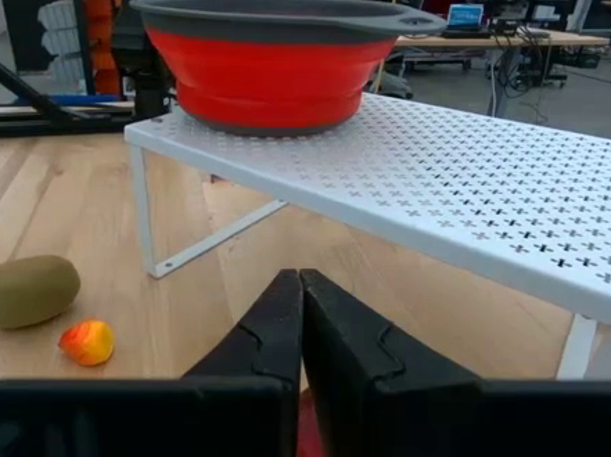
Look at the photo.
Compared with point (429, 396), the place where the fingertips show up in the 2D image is higher.
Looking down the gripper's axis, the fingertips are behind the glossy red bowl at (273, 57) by 16.5cm.
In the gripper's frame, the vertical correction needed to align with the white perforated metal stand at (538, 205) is 2.1cm down.
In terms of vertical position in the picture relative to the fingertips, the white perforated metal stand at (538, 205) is further up.
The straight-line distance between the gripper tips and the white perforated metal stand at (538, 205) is 17.7cm.
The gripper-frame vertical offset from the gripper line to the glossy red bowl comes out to 4.8cm up.
